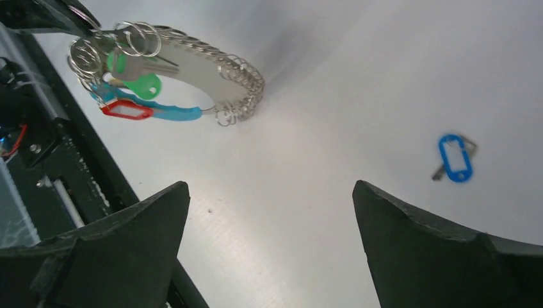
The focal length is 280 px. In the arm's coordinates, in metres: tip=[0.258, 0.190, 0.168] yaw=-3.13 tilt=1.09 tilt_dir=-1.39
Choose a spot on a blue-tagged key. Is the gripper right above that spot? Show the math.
Blue-tagged key: at (455, 157)
Spot straight below the gripper: (315, 194)
Gap right in the picture ≈ 0.139 m
Gap up in the picture ≈ 0.034 m
Picture right, in the arm's axes = (cos(yaw), sin(yaw)) = (cos(-3.13), sin(-3.13)) = (-1.000, -0.012)
Picture up, in the arm's axes = (-sin(yaw), cos(yaw)) = (0.012, -1.000)
Move = gap right × picture right + gap up × picture up = 0.139 × (-1.000, -0.012) + 0.034 × (0.012, -1.000) = (-0.139, -0.036) m
Goal = tip + move = (0.258, 0.190) + (-0.139, -0.036) = (0.119, 0.154) m
Distance to move = √((-0.139)² + (-0.036)²) = 0.144 m
Lined up (within 0.02 m)? 0.144 ≥ 0.02, so no
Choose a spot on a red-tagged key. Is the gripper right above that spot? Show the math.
Red-tagged key: at (127, 109)
Spot straight below the gripper: (315, 194)
Gap right in the picture ≈ -0.139 m
Gap up in the picture ≈ 0.069 m
Picture right, in the arm's axes = (cos(yaw), sin(yaw)) = (cos(-3.13), sin(-3.13)) = (-1.000, -0.012)
Picture up, in the arm's axes = (-sin(yaw), cos(yaw)) = (0.012, -1.000)
Move = gap right × picture right + gap up × picture up = -0.139 × (-1.000, -0.012) + 0.069 × (0.012, -1.000) = (0.140, -0.067) m
Goal = tip + move = (0.258, 0.190) + (0.140, -0.067) = (0.398, 0.123) m
Distance to move = √(0.140² + (-0.067)²) = 0.155 m
Lined up (within 0.02 m)? 0.155 ≥ 0.02, so no
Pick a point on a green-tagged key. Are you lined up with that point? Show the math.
Green-tagged key: at (141, 83)
Spot straight below the gripper: (315, 194)
Gap right in the picture ≈ -0.111 m
Gap up in the picture ≈ 0.081 m
Picture right, in the arm's axes = (cos(yaw), sin(yaw)) = (cos(-3.13), sin(-3.13)) = (-1.000, -0.012)
Picture up, in the arm's axes = (-sin(yaw), cos(yaw)) = (0.012, -1.000)
Move = gap right × picture right + gap up × picture up = -0.111 × (-1.000, -0.012) + 0.081 × (0.012, -1.000) = (0.112, -0.080) m
Goal = tip + move = (0.258, 0.190) + (0.112, -0.080) = (0.370, 0.110) m
Distance to move = √(0.112² + (-0.080)²) = 0.138 m
Lined up (within 0.02 m)? 0.138 ≥ 0.02, so no
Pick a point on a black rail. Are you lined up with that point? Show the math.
Black rail: at (57, 160)
Spot straight below the gripper: (315, 194)
Gap right in the picture ≈ -0.383 m
Gap up in the picture ≈ 0.052 m
Picture right, in the arm's axes = (cos(yaw), sin(yaw)) = (cos(-3.13), sin(-3.13)) = (-1.000, -0.012)
Picture up, in the arm's axes = (-sin(yaw), cos(yaw)) = (0.012, -1.000)
Move = gap right × picture right + gap up × picture up = -0.383 × (-1.000, -0.012) + 0.052 × (0.012, -1.000) = (0.384, -0.047) m
Goal = tip + move = (0.258, 0.190) + (0.384, -0.047) = (0.642, 0.143) m
Distance to move = √(0.384² + (-0.047)²) = 0.387 m
Lined up (within 0.02 m)? 0.387 ≥ 0.02, so no
